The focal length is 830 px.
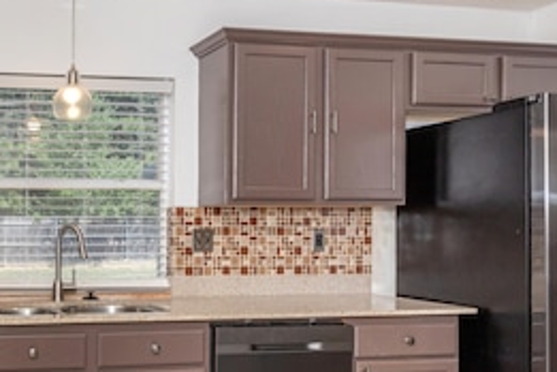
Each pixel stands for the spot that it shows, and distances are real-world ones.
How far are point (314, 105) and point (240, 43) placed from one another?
1.47ft

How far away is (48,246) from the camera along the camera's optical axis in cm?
383

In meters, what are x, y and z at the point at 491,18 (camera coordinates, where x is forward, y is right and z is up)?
(4.81, 1.11, 0.88)

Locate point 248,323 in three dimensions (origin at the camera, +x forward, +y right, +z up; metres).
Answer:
(3.37, -0.12, -0.56)

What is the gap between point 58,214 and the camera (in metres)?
3.86

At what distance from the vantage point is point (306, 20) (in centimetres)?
439

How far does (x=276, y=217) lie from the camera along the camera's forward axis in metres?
4.22

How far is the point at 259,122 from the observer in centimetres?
383

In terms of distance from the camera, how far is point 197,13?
418 centimetres

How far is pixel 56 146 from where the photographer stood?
153 inches

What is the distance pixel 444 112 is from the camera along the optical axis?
168 inches

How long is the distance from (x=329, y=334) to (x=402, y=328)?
0.36 metres

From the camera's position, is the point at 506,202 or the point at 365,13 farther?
the point at 365,13

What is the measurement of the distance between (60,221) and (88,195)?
0.61 feet

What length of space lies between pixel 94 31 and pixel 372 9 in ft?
4.81

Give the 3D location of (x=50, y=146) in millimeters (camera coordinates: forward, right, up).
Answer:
(3872, -1088, 194)

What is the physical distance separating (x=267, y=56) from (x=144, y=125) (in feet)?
2.28

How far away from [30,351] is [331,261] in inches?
70.4

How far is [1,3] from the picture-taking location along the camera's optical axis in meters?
3.80

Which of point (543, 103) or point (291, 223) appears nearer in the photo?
point (543, 103)

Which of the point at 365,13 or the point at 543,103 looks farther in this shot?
the point at 365,13
